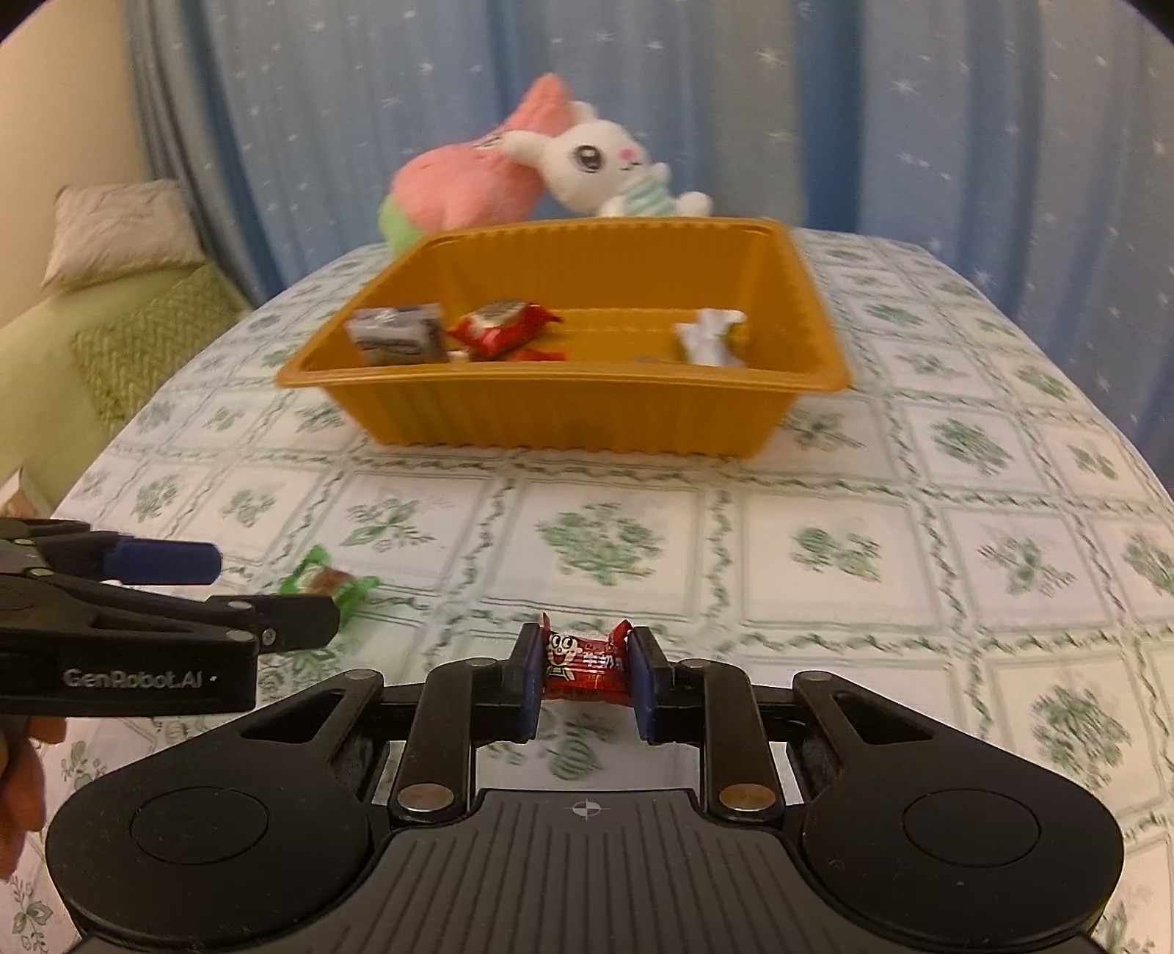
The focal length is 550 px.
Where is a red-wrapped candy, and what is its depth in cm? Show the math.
Location: (585, 664)
Edges: (582, 700), (588, 632)
Size in pixels = sqrt((588 - 582)**2 + (700 - 632)**2) = 68 px
True size ~ 1.7 cm
Distance = focal length * true size / size in pixels = 550 * 1.7 / 68 = 13.8 cm
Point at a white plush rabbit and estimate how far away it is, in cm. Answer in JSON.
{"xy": [596, 170], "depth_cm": 42.2}
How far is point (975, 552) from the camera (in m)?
0.20
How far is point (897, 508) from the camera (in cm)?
22.5
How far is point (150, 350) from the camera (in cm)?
86.9
